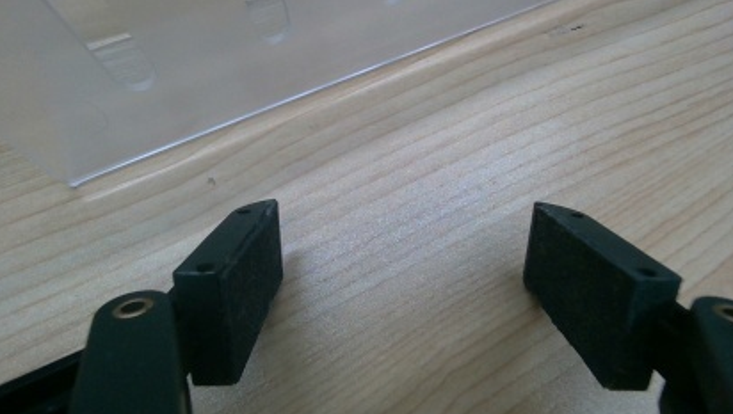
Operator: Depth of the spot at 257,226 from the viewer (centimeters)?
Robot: 8.1 centimeters
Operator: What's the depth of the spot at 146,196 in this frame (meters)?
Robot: 0.124 meters
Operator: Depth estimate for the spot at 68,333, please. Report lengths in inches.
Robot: 4.1 inches
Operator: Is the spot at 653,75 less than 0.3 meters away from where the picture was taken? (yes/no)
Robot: yes
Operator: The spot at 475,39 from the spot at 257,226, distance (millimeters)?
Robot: 123 millimeters
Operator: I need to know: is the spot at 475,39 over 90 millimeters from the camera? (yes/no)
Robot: yes
